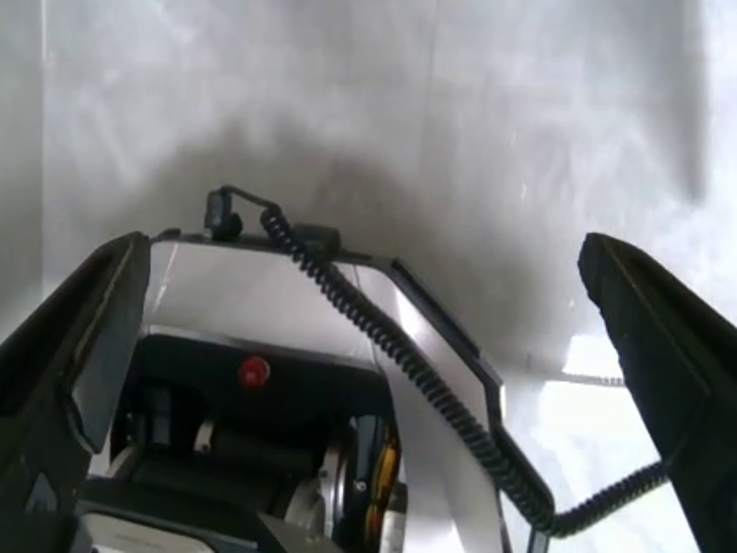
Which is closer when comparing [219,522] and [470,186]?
[219,522]

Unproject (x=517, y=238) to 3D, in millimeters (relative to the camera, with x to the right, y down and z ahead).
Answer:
(184, -48, 730)

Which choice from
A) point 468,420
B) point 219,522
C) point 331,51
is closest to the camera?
point 219,522

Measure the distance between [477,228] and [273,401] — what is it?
0.340m

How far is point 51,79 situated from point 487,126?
0.617 m

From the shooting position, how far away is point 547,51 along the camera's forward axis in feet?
2.223

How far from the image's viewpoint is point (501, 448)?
542 mm

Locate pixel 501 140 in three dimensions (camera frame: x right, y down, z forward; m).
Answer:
(0.161, -0.166, 0.707)

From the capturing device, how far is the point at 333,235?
72.6cm

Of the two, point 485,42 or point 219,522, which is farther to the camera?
point 485,42

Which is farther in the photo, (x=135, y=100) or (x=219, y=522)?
(x=135, y=100)

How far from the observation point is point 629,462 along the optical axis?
30.55 inches

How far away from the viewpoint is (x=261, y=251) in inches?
20.67

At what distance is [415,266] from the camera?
76.1cm

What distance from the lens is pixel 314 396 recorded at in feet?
1.830

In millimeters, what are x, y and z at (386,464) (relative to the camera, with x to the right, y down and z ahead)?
(19, 218, 673)

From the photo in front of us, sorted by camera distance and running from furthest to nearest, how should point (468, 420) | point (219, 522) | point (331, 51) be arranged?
point (331, 51)
point (468, 420)
point (219, 522)

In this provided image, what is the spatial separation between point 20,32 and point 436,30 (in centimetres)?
55.8

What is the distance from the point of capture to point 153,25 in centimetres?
75.2

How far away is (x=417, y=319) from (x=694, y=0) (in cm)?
47.6

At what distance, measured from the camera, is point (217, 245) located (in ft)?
1.764

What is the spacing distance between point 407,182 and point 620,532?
0.537 m

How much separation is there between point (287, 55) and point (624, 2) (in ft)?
1.307
